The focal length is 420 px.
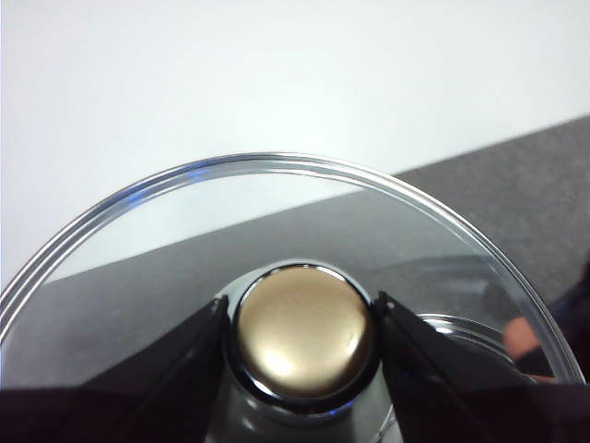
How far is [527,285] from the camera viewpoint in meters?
0.183

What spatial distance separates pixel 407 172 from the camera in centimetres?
92.1

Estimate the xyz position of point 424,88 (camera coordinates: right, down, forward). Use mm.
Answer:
(239, -261, 818)

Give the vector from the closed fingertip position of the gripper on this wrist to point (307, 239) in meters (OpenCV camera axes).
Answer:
(0.011, 0.007, 0.669)

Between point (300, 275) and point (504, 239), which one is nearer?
point (300, 275)

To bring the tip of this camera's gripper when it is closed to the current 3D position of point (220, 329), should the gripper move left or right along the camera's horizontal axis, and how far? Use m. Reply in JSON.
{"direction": "left", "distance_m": 0.023}

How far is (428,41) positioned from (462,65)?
0.096m

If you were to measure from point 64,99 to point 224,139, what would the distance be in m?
0.254

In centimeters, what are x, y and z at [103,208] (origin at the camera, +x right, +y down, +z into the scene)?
(-7.9, -0.6, 16.8)

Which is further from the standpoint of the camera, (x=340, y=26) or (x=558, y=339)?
(x=340, y=26)

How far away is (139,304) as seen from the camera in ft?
2.432

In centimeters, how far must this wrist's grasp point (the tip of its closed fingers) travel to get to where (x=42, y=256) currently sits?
10.1

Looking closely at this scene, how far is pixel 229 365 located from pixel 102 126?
67.5 cm

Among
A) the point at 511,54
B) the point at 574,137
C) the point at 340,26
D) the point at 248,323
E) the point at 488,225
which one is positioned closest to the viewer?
the point at 248,323

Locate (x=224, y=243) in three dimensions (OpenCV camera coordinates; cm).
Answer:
(-15.5, 4.2, 83.8)

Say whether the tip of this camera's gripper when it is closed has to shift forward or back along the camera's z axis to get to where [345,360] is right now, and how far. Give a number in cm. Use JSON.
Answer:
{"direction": "back", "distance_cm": 2.4}

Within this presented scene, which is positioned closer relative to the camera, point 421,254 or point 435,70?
point 421,254

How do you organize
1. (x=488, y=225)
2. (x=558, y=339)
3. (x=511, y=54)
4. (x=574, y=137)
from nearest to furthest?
(x=558, y=339), (x=488, y=225), (x=511, y=54), (x=574, y=137)

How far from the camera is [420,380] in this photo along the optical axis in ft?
0.327

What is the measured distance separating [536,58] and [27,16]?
2.957 ft

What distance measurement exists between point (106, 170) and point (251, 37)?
1.088 feet

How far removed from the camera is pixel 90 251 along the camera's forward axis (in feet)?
2.659

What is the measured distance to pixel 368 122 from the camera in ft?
2.714

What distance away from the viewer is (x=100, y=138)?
69.2cm

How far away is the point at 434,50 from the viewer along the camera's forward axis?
77.7cm

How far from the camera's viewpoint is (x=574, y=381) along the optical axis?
0.164 m

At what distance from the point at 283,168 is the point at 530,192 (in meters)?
0.752
